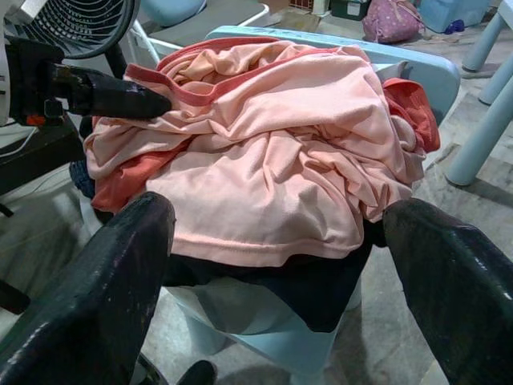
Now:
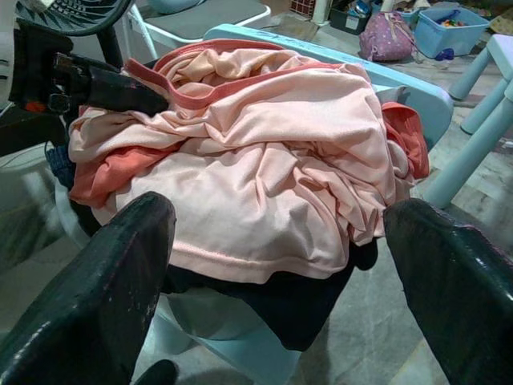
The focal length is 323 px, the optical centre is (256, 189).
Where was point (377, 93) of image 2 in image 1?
[378, 71]
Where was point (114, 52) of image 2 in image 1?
[121, 68]
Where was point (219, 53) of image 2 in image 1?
[217, 52]
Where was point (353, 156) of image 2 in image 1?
[357, 135]
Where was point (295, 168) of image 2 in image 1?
[300, 152]
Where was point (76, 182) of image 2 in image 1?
[97, 191]
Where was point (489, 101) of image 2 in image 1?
[506, 68]
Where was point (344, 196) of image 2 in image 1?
[352, 175]
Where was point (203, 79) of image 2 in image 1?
[203, 78]
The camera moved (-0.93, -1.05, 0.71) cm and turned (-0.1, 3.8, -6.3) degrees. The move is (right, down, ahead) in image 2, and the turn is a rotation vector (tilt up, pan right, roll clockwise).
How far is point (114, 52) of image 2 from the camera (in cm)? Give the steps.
Match in image 1: (121, 68)
Lens distortion: small
With the camera's turn undone = (121, 68) rotated by (0.1, -3.8, 6.3) degrees = (110, 48)
Parallax in x = 110 - 114 = -4 px, too small to triangulate
Depth by eye: about 75.4 cm
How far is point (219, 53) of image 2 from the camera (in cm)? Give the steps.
Match in image 1: (217, 52)
Lens distortion: small
With the camera's turn undone = (217, 52) rotated by (0.1, -3.8, 6.3) degrees = (211, 45)
Parallax in x = 211 - 219 = -8 px, too small to triangulate
Depth by eye: about 33.4 cm
